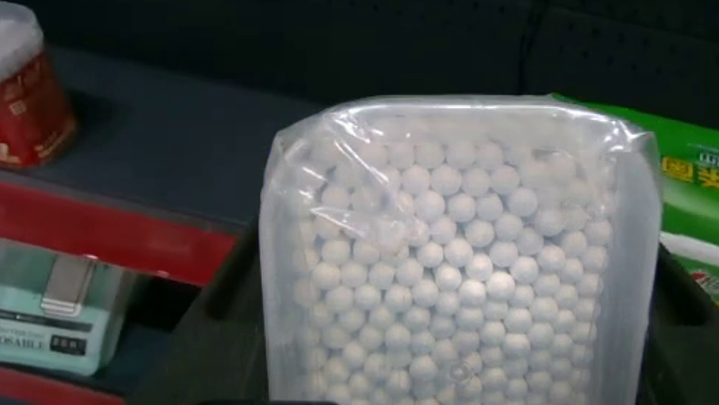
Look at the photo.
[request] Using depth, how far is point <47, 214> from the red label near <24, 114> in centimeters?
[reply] 6.5 centimetres
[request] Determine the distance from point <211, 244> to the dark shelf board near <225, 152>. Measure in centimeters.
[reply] 7.3 centimetres
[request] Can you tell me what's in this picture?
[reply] A clear plastic-wrapped package full of small white balls is in front of dark shelves with red edges, with a red container, a pale green box and a bright green package around it.
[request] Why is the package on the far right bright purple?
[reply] The package on the far right is actually green, not purple.
